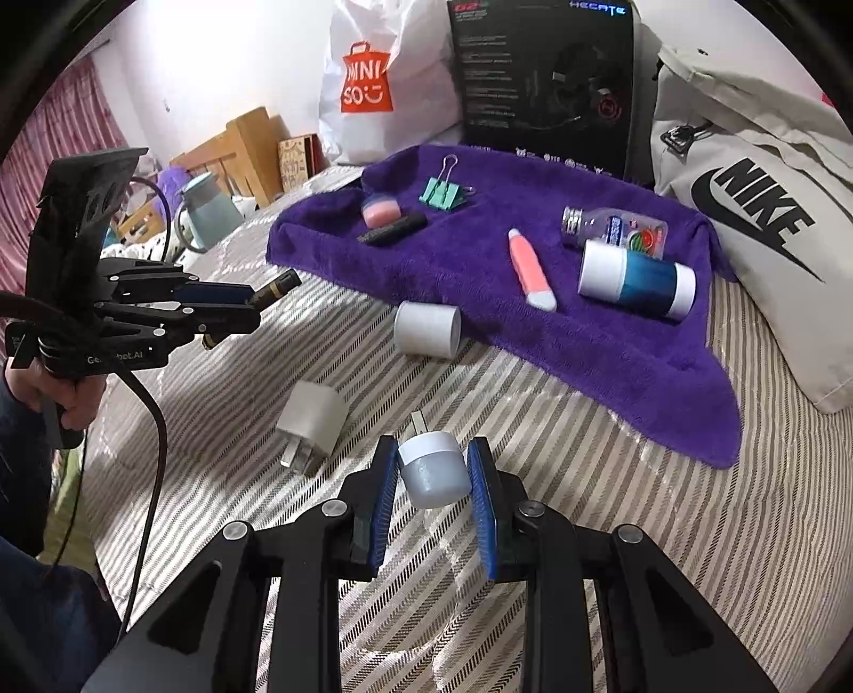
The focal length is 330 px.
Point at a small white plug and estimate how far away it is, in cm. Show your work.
Location: (431, 472)
Endpoints: (400, 470), (459, 447)
Apparent size = √((459 − 400)² + (470 − 447)²) = 63 px
True size ≈ 2.1 cm
Distance = focal length × true size ÷ apparent size = 330 × 2.1 ÷ 63 = 11.0 cm
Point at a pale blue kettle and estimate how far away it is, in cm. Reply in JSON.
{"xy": [208, 208], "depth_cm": 52.5}
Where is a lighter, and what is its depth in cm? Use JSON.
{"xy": [277, 285], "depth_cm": 19.0}
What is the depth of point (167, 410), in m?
0.20
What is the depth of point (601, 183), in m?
0.24
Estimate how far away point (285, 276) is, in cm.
19.3
